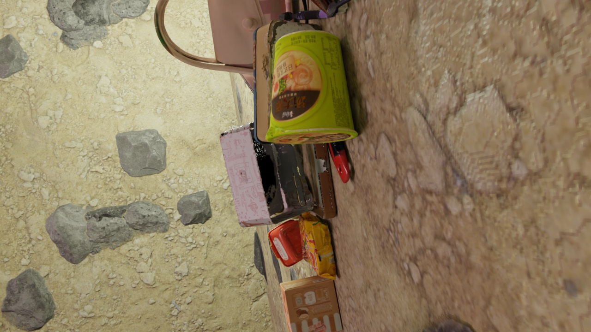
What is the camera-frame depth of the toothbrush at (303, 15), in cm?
60.5
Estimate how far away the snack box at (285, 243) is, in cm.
91.1
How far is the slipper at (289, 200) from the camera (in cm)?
91.5
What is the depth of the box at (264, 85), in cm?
60.4
